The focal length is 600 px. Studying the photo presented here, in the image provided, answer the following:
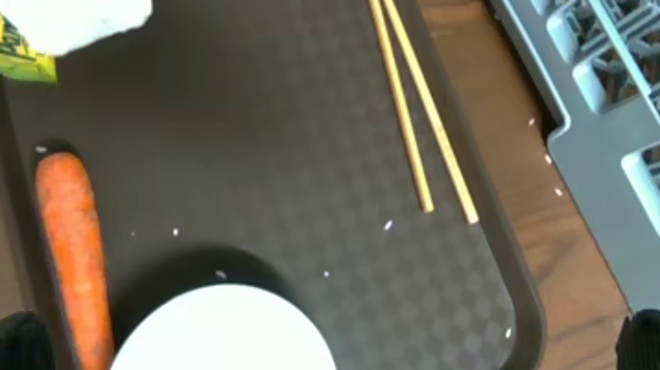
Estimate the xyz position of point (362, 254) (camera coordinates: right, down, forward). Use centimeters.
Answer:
(2.1, 4.5, 40.0)

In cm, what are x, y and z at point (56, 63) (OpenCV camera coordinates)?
(-17.3, -7.7, 37.4)

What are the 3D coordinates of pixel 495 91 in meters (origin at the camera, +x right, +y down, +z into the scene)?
(0.130, -0.074, 0.464)

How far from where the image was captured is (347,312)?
1.274 feet

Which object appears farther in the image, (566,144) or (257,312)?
(566,144)

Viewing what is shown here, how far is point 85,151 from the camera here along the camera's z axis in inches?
14.45

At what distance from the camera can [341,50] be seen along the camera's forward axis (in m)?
0.431

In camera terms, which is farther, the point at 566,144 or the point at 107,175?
the point at 566,144

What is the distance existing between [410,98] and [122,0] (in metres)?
0.208

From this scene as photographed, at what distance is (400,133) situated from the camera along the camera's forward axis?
429mm

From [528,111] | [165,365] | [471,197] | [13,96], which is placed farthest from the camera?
[528,111]

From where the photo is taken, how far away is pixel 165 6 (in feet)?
1.320

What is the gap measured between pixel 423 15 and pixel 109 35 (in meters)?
0.233

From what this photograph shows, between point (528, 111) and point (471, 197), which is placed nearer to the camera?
point (471, 197)

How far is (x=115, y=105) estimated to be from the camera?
378 mm

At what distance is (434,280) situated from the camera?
1.343 feet

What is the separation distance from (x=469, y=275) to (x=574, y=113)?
0.460 feet

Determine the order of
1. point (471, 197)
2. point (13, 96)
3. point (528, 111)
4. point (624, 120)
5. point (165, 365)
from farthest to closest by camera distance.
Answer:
point (528, 111)
point (471, 197)
point (624, 120)
point (13, 96)
point (165, 365)

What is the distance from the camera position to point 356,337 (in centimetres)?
38.6

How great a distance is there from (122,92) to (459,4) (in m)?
0.271

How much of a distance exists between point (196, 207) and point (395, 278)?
0.451 feet

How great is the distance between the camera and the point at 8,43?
1.150ft

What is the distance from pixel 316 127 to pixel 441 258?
0.407 feet
